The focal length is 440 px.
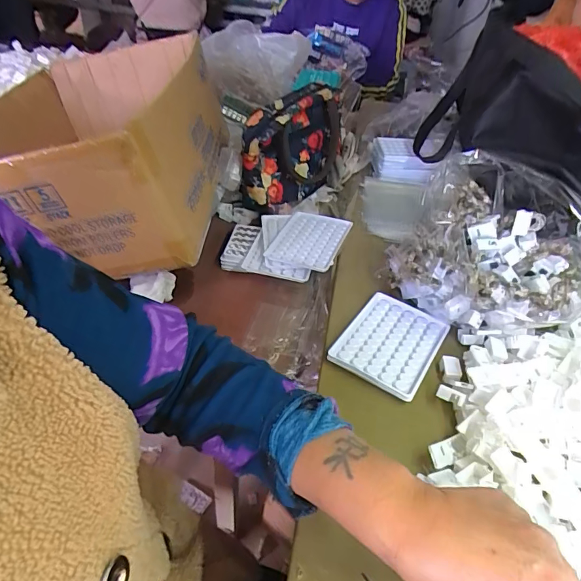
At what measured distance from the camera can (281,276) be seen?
59.5 cm

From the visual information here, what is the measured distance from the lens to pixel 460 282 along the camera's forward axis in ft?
1.60

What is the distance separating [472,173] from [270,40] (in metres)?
0.52

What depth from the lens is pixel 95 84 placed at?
770 millimetres

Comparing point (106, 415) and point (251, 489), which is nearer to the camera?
point (106, 415)

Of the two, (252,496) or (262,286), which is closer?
(262,286)

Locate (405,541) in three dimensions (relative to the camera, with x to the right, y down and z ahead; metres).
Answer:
(0.066, 0.144, 0.253)

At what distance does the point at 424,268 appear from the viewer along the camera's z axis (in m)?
0.51

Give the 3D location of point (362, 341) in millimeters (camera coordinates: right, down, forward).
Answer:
(78, 55, 479)

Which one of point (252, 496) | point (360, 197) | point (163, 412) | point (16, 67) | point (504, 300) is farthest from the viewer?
point (252, 496)

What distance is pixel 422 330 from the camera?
500mm

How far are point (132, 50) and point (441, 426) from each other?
0.74 meters

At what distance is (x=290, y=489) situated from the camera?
29.9 cm

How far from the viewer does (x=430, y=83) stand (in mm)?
1026

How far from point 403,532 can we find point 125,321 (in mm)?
221

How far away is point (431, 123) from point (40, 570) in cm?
82.5

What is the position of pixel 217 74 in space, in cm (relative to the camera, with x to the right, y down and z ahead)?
(-13.9, -41.2, 84.0)

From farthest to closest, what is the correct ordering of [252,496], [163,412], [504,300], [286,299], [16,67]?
1. [252,496]
2. [16,67]
3. [286,299]
4. [504,300]
5. [163,412]

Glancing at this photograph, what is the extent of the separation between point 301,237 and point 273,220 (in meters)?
0.07

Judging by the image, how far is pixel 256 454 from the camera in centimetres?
30.6

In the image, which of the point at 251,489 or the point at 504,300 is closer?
the point at 504,300

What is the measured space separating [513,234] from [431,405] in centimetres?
20.5

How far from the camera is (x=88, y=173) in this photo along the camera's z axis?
0.45 m
